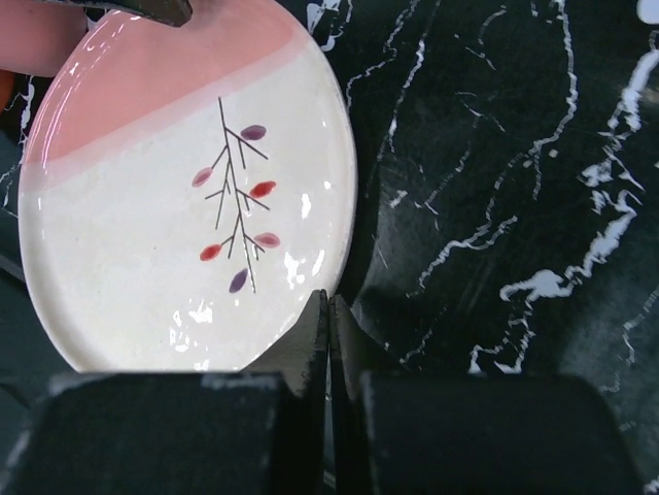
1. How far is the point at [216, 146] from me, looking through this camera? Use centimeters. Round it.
The camera is 19 centimeters from the point at [216, 146].
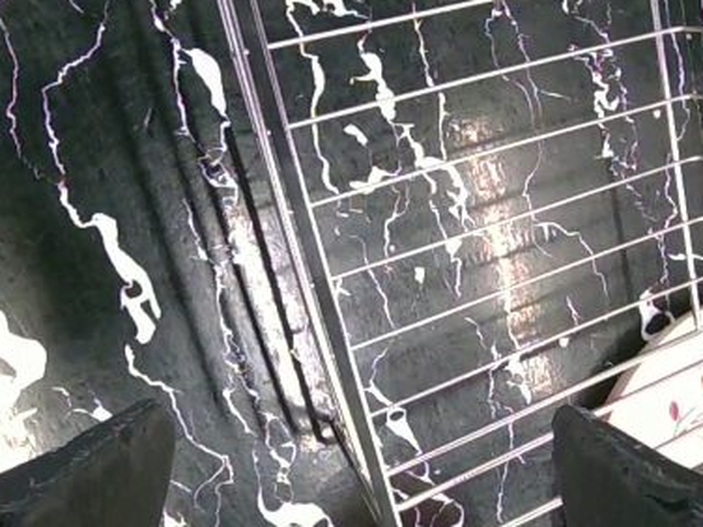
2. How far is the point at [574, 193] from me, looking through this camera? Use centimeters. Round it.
The camera is 36 centimeters from the point at [574, 193].
